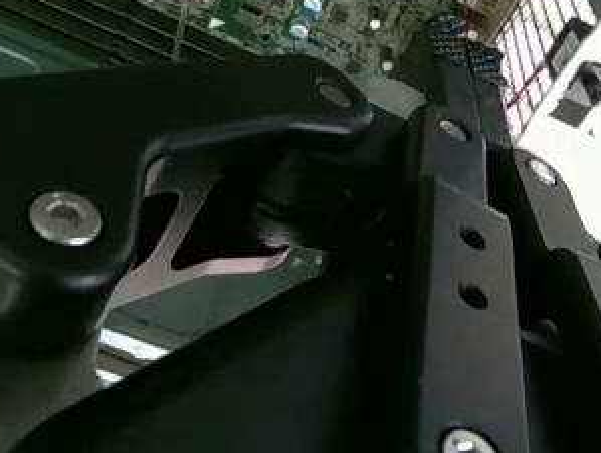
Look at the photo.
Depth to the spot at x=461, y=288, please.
0.08 m
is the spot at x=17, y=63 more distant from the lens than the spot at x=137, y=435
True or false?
true
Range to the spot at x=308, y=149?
0.11 m
